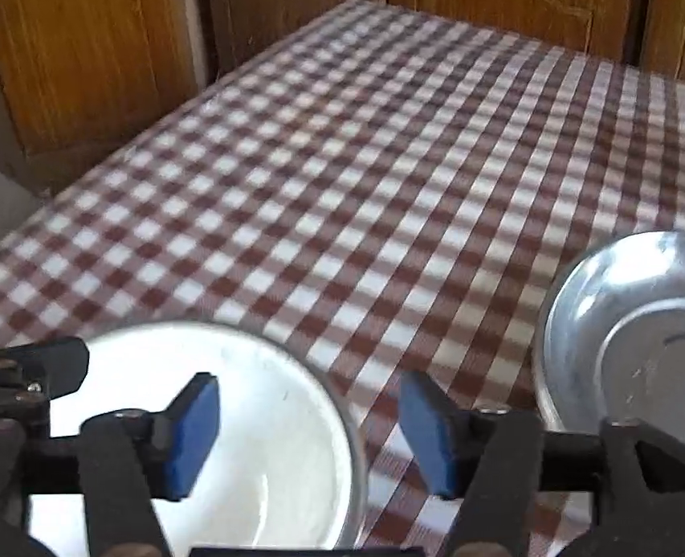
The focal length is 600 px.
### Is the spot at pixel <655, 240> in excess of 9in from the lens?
yes

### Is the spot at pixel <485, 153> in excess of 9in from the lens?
yes

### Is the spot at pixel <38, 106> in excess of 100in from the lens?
no

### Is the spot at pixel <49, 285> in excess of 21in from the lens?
no

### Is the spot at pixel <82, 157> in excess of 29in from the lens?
yes

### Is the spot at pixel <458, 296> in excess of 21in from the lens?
no

